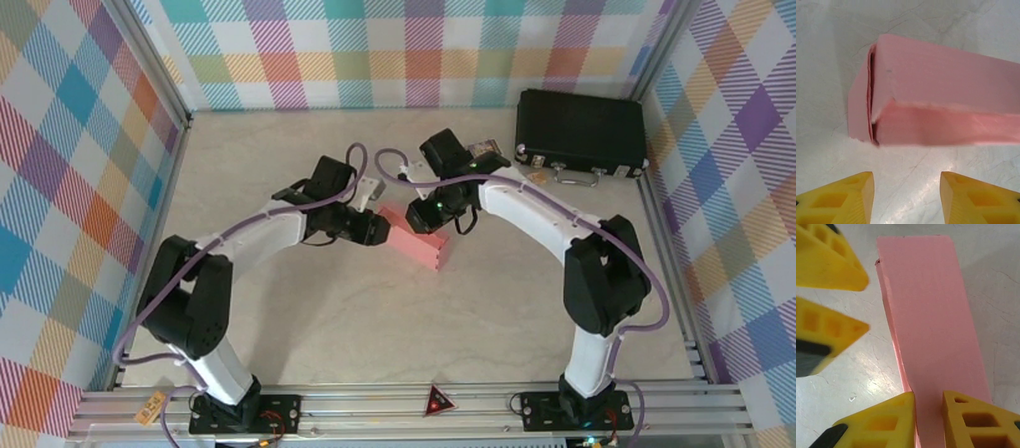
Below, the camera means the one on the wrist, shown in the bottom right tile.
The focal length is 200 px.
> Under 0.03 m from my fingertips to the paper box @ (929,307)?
No
